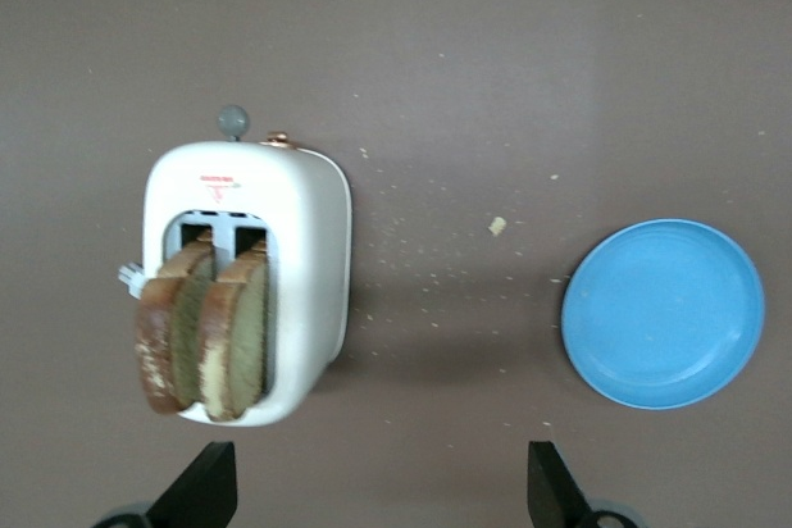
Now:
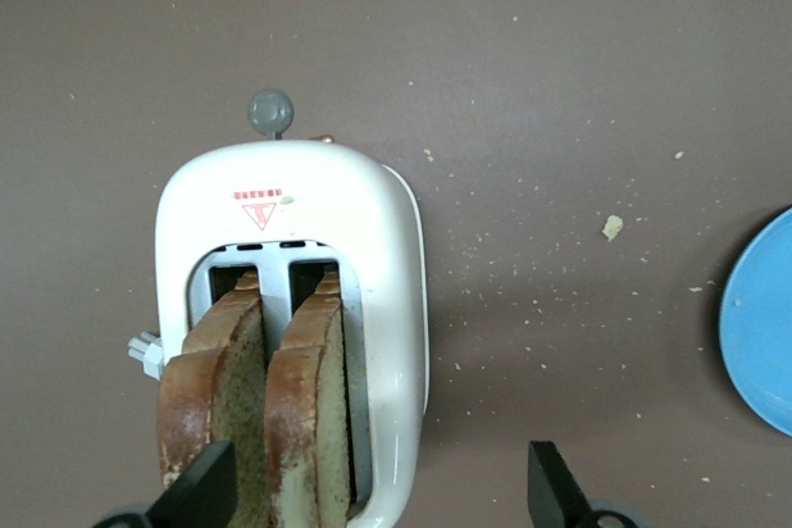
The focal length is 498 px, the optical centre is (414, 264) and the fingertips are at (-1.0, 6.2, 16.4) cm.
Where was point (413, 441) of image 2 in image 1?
[312, 360]
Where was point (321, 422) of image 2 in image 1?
[236, 328]
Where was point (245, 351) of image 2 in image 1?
[197, 281]
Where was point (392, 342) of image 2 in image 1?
[298, 290]
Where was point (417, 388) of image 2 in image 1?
[317, 324]
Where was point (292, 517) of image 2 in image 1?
[211, 379]
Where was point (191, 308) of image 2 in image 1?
[166, 249]
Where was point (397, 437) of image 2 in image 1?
[298, 353]
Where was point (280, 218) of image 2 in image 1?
[230, 197]
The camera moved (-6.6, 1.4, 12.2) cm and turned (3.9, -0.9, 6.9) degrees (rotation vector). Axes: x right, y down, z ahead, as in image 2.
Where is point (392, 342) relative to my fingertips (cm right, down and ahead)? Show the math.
Match in image 1: (298, 290)
Lens distortion: small
Corrected for the turn = (298, 290) rotated by (-3.9, 0.9, -6.9) degrees = (311, 337)
Parallax in x = 311 - 392 = -81 px
Pixels from centre = 311 - 414 = -103 px
Depth = (focal length · move right - pixels from centre · move ahead) / parallax = (498 · (-6.6) - (-103) · 12.2) / (-81) = (-3286.8 - (-1256.6)) / (-81) = -2030.2 / (-81) = 25.1 cm
Right of the camera = (x - centre x) · depth / focal length = (392 - 414) · 25.1 / 498 = -1.1 cm
Down from the camera = (y - centre y) · depth / focal length = (342 - 264) · 25.1 / 498 = 3.9 cm
Offset = (right, down, depth) - fingertips = (-1.1, 3.9, 25.1) - (-1.0, 6.2, 16.4) = (-0.1, -2.3, 8.7) cm
Is that point where the fingertips would close? no
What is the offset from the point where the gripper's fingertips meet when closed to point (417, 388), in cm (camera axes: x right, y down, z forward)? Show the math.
Match in image 1: (317, 324)
Lens distortion: small
Corrected for the turn = (317, 324) rotated by (-3.9, 0.9, -6.9) degrees = (334, 369)
Parallax in x = 334 - 417 = -83 px
Pixels from centre = 334 - 414 = -80 px
Depth = (focal length · move right - pixels from centre · move ahead) / parallax = (498 · (-6.6) - (-80) · 12.2) / (-83) = (-3286.8 - (-976)) / (-83) = -2310.8 / (-83) = 27.8 cm
Right of the camera = (x - centre x) · depth / focal length = (417 - 414) · 27.8 / 498 = 0.2 cm
Down from the camera = (y - centre y) · depth / focal length = (388 - 264) · 27.8 / 498 = 6.9 cm
Offset = (right, down, depth) - fingertips = (0.2, 6.9, 27.8) - (-1.0, 6.2, 16.4) = (1.2, 0.7, 11.4) cm
Is that point where the fingertips would close? no
